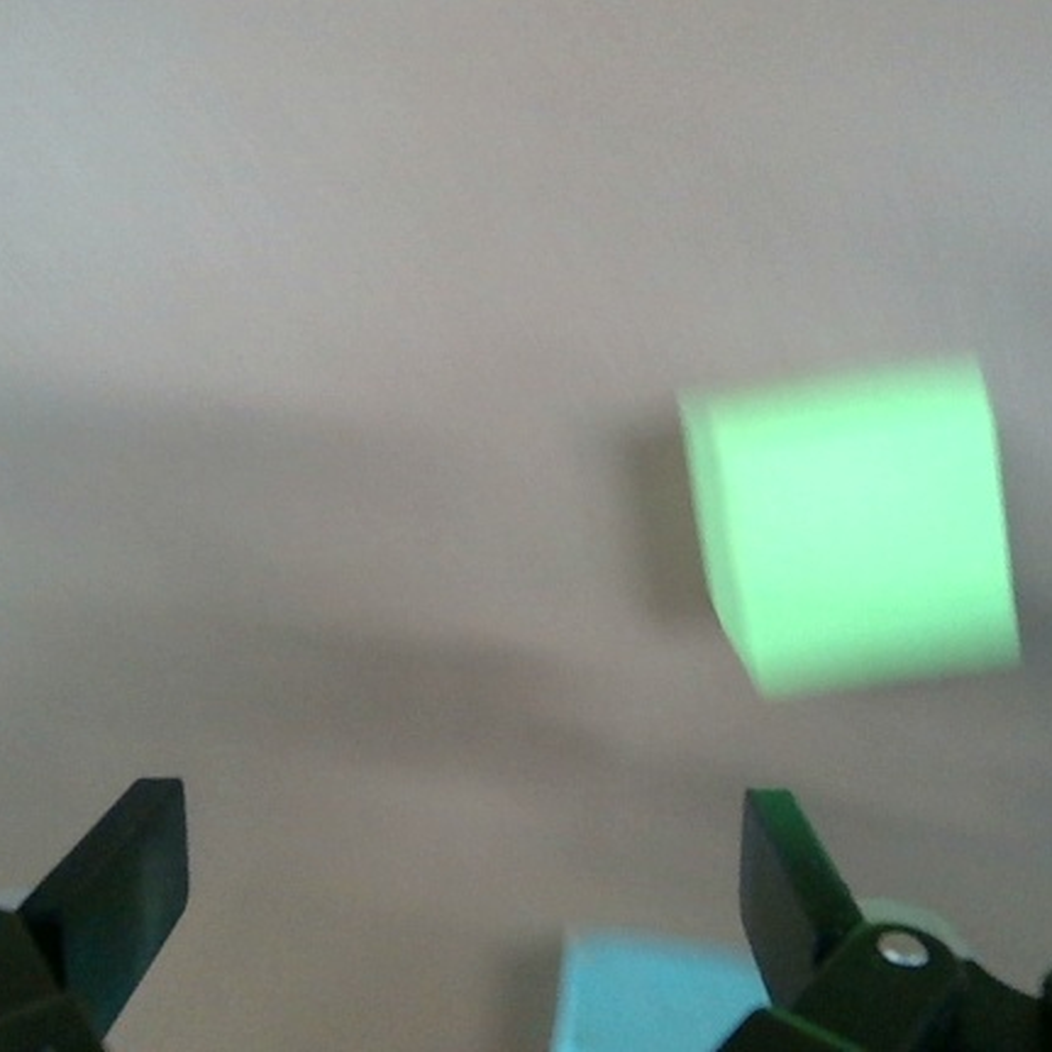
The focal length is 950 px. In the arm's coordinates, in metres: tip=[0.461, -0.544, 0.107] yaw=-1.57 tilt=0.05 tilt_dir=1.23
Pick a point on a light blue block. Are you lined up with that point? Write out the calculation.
Light blue block: pixel (640, 992)
Spot straight below the gripper: (510, 660)
Error right in the image: about 0.038 m
Error up in the image: about -0.104 m
Image right, in the arm's axes = (cos(yaw), sin(yaw)) = (cos(-1.57), sin(-1.57)) = (0.001, -1.000)
Image up, in the arm's axes = (-sin(yaw), cos(yaw)) = (1.000, 0.001)
Move = error right * image right + error up * image up = 0.038 * (0.001, -1.000) + (-0.104) * (1.000, 0.001) = (-0.104, -0.038) m
New position = tip + move = (0.461, -0.544) + (-0.104, -0.038) = (0.357, -0.582) m
Length of the move = sqrt((-0.104)^2 + (-0.038)^2) = 0.111 m
Lined up (within 0.02 m)? 0.111 >= 0.02, so no
